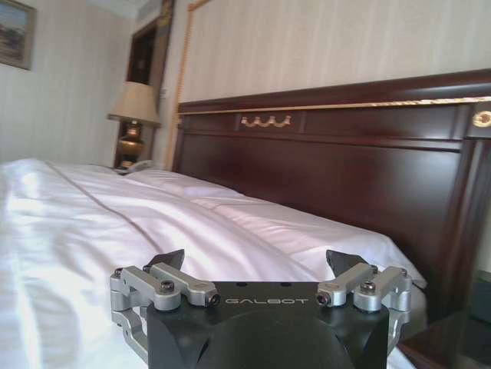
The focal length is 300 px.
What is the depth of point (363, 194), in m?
1.058
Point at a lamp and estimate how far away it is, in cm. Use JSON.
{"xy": [133, 109], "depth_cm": 234.2}
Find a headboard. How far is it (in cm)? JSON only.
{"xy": [387, 157], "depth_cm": 99.7}
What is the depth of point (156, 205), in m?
0.633
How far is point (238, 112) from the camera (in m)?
1.647
